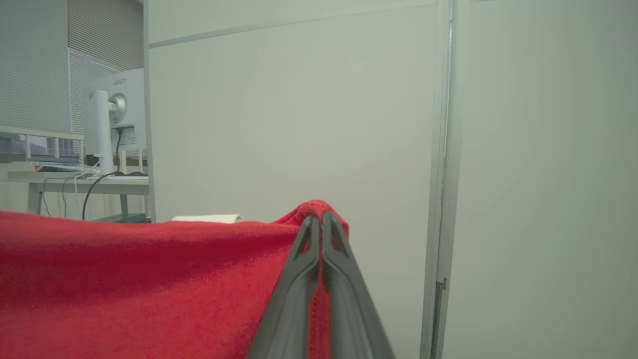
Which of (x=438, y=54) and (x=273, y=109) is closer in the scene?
(x=438, y=54)

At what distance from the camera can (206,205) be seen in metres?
0.877

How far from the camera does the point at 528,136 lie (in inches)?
22.95

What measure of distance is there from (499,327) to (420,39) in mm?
788

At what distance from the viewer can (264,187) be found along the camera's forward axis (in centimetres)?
80.6

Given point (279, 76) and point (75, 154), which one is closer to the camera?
point (279, 76)

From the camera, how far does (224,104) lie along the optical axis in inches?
32.47

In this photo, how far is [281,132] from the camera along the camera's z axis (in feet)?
2.547

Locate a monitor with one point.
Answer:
(112, 129)

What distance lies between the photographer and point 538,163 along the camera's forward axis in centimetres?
58.1

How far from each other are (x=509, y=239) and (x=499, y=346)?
28.7 cm

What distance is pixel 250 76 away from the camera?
0.790 m

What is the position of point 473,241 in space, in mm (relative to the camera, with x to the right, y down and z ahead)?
(405, 107, 638)

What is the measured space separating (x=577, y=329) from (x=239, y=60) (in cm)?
120.8

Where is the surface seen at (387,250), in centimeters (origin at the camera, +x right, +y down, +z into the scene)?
(19.8, 14.3, 70.5)

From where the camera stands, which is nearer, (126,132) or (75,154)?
(126,132)

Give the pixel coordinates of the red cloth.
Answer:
(124, 274)

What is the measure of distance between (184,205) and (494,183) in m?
0.984

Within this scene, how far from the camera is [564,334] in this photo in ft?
1.918
